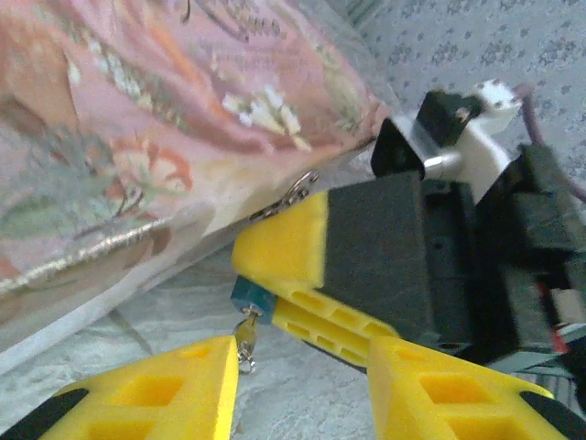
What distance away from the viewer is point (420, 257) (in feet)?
0.359

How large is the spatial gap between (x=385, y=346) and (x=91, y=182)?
0.235ft

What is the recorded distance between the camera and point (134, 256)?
0.251 ft

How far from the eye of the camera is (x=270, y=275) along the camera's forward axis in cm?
11.5

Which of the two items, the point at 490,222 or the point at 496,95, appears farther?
the point at 496,95

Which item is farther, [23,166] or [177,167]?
[177,167]

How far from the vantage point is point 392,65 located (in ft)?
2.365

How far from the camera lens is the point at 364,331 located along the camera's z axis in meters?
0.113

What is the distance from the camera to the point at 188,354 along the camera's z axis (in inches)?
3.11

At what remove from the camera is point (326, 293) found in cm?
10.6

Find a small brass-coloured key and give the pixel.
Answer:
[245, 341]

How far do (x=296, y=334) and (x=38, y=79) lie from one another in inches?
4.67

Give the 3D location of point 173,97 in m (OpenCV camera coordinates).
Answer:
(-0.033, -0.033, 0.096)

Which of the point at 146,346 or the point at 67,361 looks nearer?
the point at 67,361

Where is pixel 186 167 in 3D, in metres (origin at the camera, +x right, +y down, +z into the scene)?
(-0.027, -0.013, 0.088)

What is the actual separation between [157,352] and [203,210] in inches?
3.86

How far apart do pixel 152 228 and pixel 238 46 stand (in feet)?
0.317

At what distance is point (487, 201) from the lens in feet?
0.416
